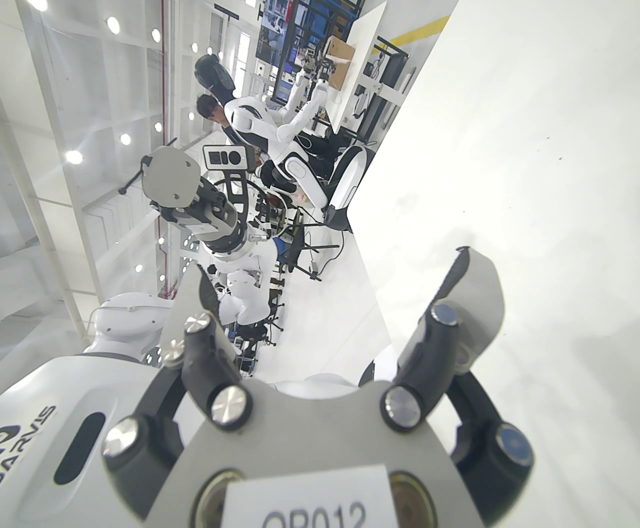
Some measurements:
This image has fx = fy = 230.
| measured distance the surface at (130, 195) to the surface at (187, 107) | 2.23 m |
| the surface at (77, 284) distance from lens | 3.45 m |
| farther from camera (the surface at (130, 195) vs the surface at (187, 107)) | the surface at (187, 107) |
